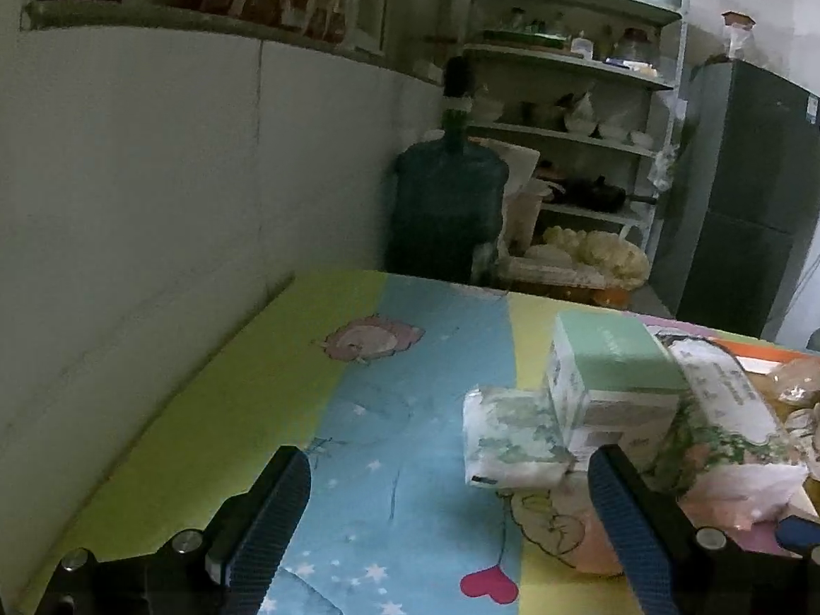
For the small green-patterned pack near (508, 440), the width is 0.055 m.
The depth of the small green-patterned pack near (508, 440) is 0.235 m.
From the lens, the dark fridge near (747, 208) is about 1.581 m away.
